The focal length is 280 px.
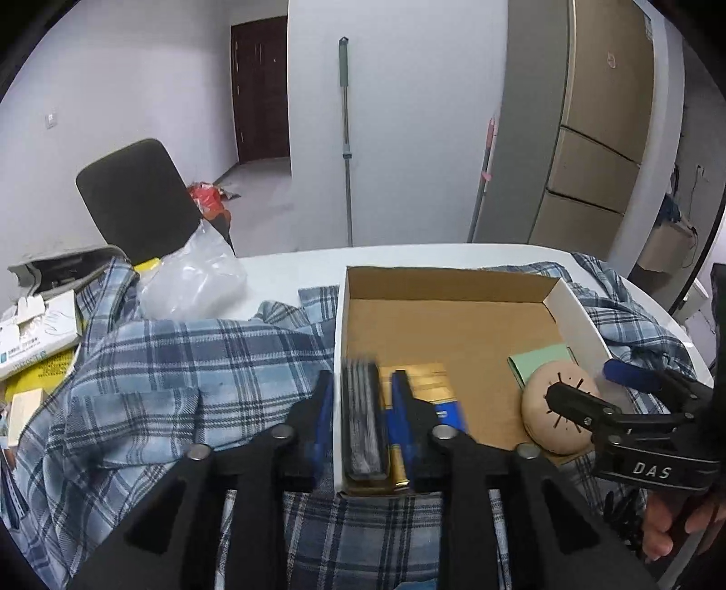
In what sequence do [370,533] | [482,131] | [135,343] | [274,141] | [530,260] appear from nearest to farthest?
[370,533] < [135,343] < [530,260] < [482,131] < [274,141]

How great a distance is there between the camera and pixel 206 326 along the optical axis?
0.188 meters

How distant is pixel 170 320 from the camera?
18.1 centimetres

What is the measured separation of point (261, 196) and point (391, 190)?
173.3 cm

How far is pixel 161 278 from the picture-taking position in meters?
0.210

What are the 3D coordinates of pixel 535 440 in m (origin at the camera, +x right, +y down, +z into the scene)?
(0.130, 0.101, 0.163)

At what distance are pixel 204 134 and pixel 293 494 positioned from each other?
10.976 ft

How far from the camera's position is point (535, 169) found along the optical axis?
0.812 m

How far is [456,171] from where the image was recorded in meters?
1.175

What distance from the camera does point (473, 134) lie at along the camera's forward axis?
3.411ft

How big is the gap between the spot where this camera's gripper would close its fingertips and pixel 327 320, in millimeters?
126

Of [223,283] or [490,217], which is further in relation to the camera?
[490,217]

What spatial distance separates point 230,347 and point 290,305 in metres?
0.098

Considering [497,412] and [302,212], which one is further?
[302,212]

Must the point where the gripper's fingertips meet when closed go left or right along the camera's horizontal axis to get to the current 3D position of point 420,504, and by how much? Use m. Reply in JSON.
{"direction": "right", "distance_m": 0.038}

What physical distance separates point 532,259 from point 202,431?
45.6cm

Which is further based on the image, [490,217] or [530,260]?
[490,217]

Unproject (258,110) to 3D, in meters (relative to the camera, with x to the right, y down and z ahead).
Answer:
(-1.397, -2.629, 2.870)

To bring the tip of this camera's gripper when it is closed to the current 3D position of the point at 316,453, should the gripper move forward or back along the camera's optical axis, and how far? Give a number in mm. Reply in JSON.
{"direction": "back", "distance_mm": 58}

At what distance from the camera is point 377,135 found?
105.1cm

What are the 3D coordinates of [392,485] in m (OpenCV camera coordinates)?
(0.016, 0.094, 0.124)

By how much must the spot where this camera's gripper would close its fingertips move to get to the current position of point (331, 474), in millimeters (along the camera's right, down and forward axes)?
(-20, 77, 29)

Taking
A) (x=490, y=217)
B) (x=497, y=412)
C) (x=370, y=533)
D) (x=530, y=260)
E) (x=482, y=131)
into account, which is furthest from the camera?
(x=490, y=217)

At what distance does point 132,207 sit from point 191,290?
63.6 centimetres

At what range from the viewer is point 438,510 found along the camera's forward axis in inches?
5.52

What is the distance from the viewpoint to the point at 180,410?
14.7cm

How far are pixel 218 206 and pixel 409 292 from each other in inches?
88.24
